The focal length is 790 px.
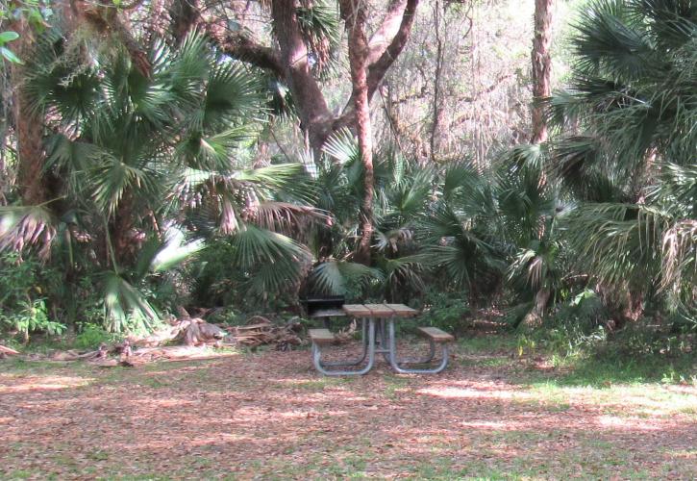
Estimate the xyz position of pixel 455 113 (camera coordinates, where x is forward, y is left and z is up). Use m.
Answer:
(20.47, -2.78, 3.30)

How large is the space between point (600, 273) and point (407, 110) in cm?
1417

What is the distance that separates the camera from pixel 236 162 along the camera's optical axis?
11.9 metres

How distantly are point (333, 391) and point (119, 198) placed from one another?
428 centimetres

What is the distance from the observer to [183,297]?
11.7 metres

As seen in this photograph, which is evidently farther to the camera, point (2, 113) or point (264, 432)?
point (2, 113)

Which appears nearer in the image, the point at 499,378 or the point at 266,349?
the point at 499,378

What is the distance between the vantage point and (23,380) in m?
8.10

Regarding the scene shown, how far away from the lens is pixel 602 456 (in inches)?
211

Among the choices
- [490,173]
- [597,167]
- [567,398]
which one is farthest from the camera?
[490,173]

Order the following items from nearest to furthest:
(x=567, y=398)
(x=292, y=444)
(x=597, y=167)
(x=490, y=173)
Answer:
(x=292, y=444), (x=567, y=398), (x=597, y=167), (x=490, y=173)

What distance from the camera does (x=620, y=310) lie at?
31.6 feet

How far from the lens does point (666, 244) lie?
7.10 metres

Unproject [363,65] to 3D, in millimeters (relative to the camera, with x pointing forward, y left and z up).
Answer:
(10688, -209, 2375)

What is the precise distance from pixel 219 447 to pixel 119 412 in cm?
149

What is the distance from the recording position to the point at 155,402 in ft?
23.0

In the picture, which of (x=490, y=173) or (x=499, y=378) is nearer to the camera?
(x=499, y=378)

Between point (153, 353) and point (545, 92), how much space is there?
6683 mm

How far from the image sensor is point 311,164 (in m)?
11.6

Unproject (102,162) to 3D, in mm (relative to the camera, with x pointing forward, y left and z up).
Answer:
(9695, 3039, 968)

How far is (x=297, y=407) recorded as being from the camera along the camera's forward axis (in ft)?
22.6

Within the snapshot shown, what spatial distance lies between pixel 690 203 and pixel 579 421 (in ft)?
8.17

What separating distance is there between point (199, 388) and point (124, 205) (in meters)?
3.80
